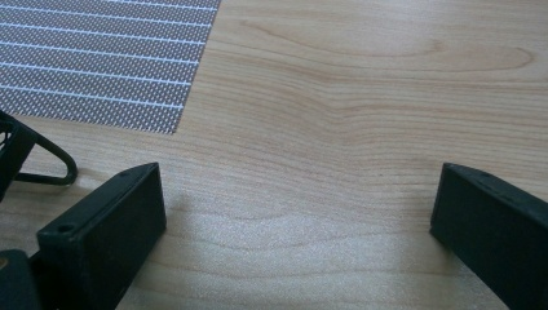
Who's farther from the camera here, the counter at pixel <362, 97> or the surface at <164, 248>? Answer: The farther one is the counter at pixel <362, 97>.
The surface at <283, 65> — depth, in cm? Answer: It's roughly 13.0 centimetres from the lens.
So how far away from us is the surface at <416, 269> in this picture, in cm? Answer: Somewhere near 9.1 centimetres.
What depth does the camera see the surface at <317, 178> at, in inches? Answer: 4.1 inches.
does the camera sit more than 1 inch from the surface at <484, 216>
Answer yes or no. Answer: Yes
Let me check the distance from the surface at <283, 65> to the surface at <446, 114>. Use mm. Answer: About 73 millimetres, straight-line.
